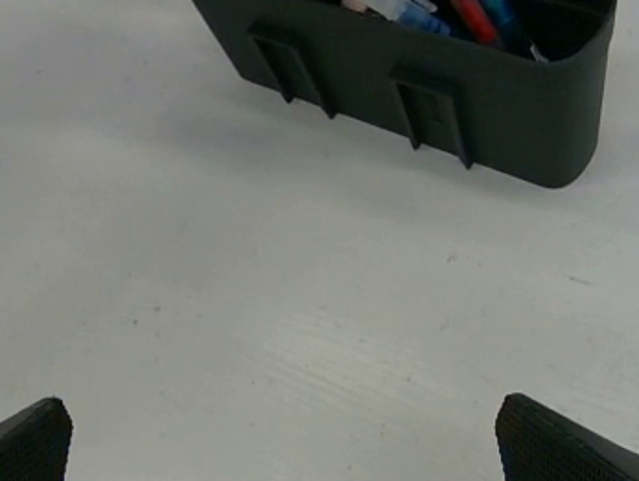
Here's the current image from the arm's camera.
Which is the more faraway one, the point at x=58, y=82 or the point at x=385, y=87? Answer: point at x=58, y=82
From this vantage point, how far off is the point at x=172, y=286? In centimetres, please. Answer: 42.2
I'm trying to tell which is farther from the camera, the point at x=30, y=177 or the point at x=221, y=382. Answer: point at x=30, y=177
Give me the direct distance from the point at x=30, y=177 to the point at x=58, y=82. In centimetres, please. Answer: 8.1
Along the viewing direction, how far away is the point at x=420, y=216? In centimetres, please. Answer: 39.3
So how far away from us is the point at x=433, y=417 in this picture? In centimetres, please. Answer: 34.1
